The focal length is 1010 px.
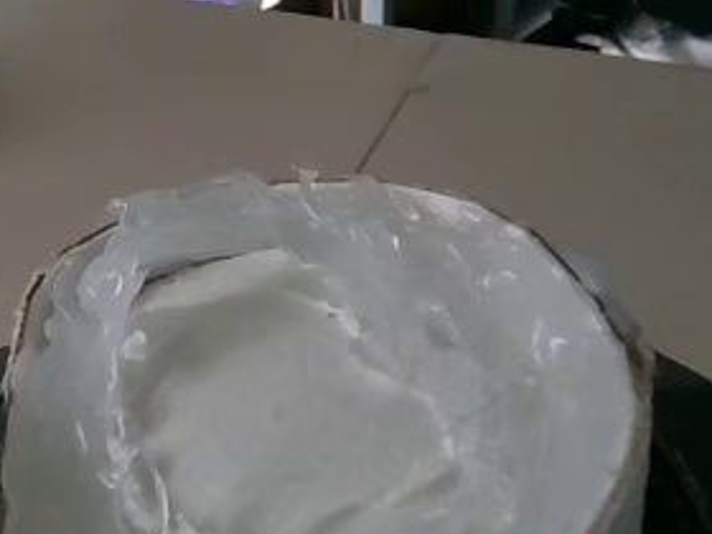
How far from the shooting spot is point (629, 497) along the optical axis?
2.46 inches

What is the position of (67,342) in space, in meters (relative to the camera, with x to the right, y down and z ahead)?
(-0.021, 0.005, 0.072)

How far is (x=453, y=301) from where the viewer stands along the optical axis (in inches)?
2.92

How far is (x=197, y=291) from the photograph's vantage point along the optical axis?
75mm

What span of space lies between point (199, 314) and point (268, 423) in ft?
0.034

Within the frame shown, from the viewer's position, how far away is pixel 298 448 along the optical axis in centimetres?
6.8

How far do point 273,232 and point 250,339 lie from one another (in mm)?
10

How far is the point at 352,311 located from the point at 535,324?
1.3cm

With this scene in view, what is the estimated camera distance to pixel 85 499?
0.064 meters

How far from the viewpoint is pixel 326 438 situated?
68mm

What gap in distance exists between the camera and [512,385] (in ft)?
0.224

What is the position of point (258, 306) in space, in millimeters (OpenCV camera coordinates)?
(-7, 3, 75)

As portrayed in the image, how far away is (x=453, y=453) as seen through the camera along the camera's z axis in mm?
66

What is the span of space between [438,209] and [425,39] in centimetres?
60.1

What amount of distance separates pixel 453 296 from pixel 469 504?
0.017m

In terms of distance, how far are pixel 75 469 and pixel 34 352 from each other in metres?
0.011

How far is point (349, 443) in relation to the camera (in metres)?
0.068

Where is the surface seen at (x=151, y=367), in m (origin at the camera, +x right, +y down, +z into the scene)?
(-0.015, 0.007, 0.071)
